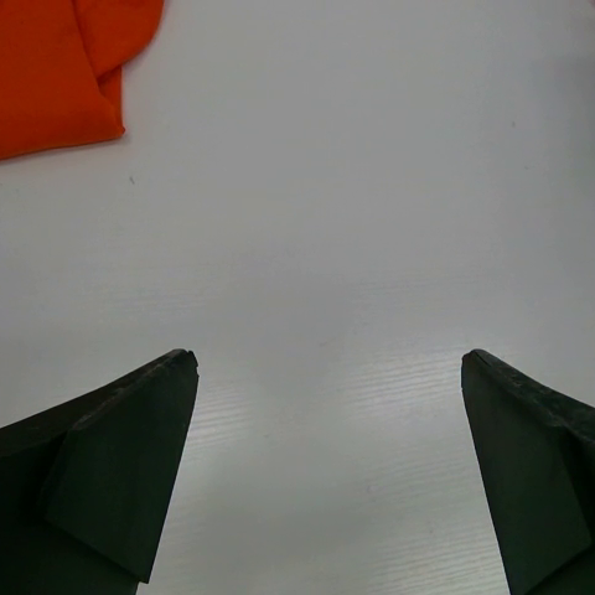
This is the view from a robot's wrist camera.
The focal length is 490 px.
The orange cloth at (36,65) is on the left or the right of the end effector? Hmm, left.
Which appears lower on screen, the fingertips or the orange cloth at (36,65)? The fingertips are lower in the photo.
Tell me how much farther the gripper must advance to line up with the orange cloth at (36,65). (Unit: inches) Approximately 11.5in.
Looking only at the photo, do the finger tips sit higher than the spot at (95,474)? Yes.
